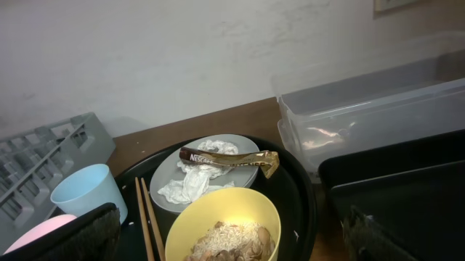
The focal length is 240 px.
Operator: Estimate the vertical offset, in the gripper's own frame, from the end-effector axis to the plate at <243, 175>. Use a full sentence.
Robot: The up/down offset of the plate at <243, 175> from the tool axis, in the end effector's frame, is 15.0 cm down.
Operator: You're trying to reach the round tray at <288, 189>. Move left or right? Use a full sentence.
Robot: In the photo, the round tray at <288, 189> is found to the right of the gripper.
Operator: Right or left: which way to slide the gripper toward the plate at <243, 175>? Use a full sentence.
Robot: Relative to the gripper, the plate at <243, 175> is on the right.
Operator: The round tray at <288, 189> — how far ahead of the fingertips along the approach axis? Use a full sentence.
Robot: The along-axis distance from the fingertips to the round tray at <288, 189> works out to 18.9 cm.
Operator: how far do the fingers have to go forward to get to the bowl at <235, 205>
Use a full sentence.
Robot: The forward distance from the fingertips along the gripper's pointing direction to the bowl at <235, 205> is 13.5 cm.
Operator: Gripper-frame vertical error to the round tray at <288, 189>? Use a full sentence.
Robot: The up/down offset of the round tray at <288, 189> from the tool axis, in the gripper's own frame, is 13.8 cm down.
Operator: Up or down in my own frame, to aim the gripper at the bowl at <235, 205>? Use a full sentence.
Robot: For pointing at the bowl at <235, 205>, the required vertical shift in the end effector's frame is down.
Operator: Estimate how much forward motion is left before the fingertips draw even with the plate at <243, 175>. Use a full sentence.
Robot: The along-axis distance from the fingertips to the plate at <243, 175> works out to 24.0 cm.
